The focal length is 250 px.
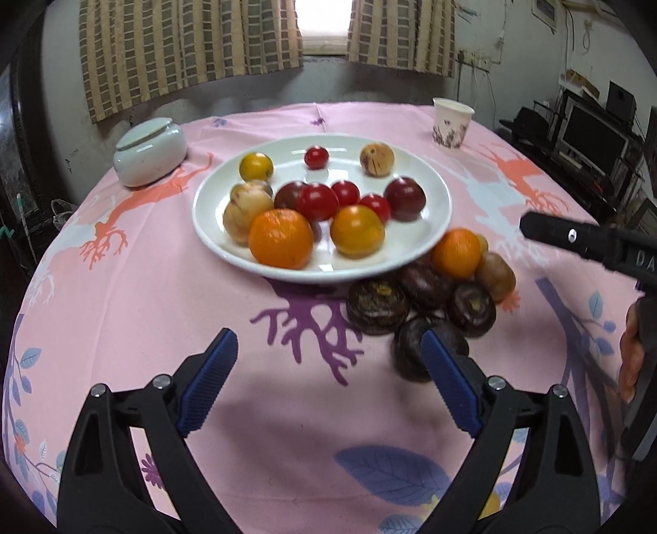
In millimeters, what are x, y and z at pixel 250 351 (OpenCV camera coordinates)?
(-52, 60, 155)

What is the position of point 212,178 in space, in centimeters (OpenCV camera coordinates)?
(-12.9, -9.1, 25.0)

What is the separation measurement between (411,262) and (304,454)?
14.1 centimetres

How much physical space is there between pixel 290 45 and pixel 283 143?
0.713m

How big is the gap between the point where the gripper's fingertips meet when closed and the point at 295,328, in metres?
0.043

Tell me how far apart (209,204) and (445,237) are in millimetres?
220

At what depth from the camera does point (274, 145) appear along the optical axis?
0.309 meters

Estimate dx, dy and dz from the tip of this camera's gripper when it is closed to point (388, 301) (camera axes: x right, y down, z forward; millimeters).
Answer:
(38, -9, 24)

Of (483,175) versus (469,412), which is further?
(483,175)

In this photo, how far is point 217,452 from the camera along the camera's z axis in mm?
106

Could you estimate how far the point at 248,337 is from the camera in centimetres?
16.1

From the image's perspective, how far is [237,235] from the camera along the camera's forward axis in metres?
0.189

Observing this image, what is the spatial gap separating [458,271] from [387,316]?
0.070m

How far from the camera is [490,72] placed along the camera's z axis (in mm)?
815

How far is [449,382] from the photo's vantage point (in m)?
0.081

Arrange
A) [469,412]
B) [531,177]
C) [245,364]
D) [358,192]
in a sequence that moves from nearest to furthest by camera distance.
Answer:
[469,412]
[245,364]
[358,192]
[531,177]

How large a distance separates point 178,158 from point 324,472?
17.47 inches

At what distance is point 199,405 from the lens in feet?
0.232

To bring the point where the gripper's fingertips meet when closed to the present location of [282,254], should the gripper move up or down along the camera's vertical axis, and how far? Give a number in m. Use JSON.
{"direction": "up", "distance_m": 0.039}

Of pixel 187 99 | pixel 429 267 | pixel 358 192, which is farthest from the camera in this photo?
pixel 187 99

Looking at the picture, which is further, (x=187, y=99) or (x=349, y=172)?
(x=187, y=99)

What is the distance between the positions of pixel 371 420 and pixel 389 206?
0.171 metres

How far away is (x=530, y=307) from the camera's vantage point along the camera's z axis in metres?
0.169

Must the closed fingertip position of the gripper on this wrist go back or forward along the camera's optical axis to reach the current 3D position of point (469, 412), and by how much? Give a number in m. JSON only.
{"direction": "back", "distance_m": 0.067}

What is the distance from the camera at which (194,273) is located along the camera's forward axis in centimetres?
19.7

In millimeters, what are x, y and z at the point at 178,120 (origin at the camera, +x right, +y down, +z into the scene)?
(-627, -581, 795)

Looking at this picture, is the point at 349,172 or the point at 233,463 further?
the point at 349,172
